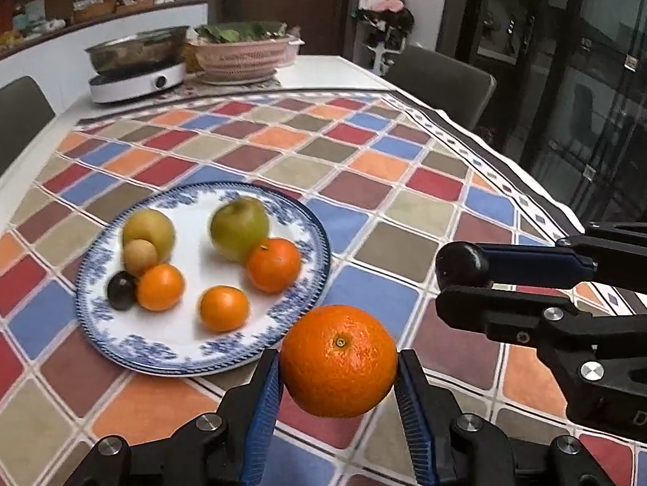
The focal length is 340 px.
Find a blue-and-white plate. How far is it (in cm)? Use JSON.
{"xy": [161, 344], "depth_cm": 20.3}
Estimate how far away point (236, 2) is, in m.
1.627
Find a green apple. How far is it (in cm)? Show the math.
Pixel: (238, 226)
Edge pixels: (216, 250), (261, 202)
Size in pixels = √((261 - 216)² + (250 - 202)²) = 66 px
Actual size ≈ 5.1 cm
Distance = focal length · actual size / size in pixels = 340 · 5.1 / 66 = 26.3 cm
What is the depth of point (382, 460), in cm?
17.5
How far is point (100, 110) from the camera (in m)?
0.562
